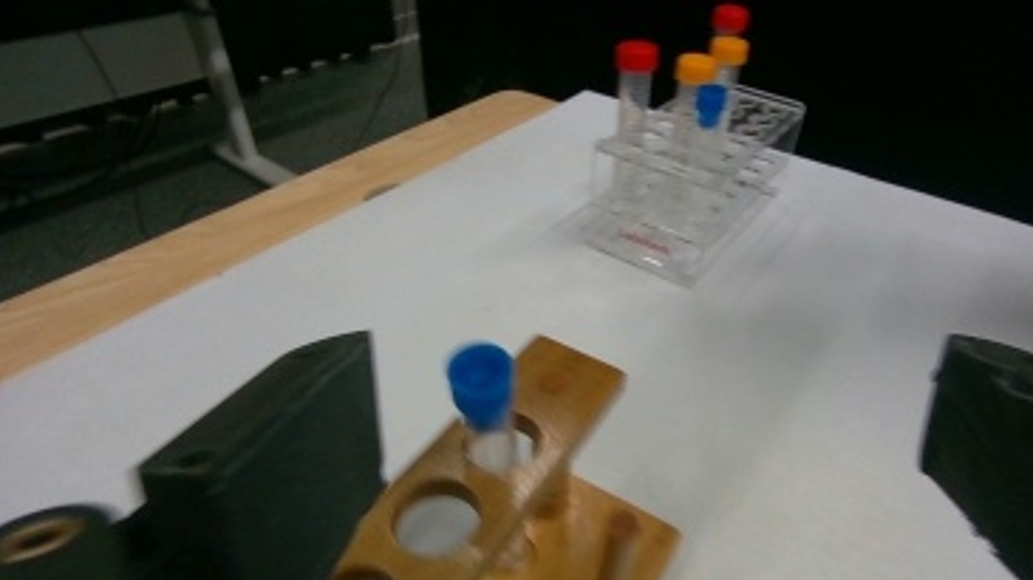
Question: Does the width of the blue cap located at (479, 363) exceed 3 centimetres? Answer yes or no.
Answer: no

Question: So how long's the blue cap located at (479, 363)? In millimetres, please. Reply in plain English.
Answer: In real life, the blue cap located at (479, 363) is about 21 millimetres long.

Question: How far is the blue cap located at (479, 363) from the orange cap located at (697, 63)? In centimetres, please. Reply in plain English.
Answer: The distance of the blue cap located at (479, 363) from the orange cap located at (697, 63) is about 26.4 centimetres.

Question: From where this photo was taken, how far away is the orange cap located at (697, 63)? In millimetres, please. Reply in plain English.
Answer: Relative to the camera, the orange cap located at (697, 63) sits at a depth of 342 millimetres.

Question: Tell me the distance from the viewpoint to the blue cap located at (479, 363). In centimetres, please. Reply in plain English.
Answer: In camera coordinates, the blue cap located at (479, 363) has a depth of 15.0 centimetres.

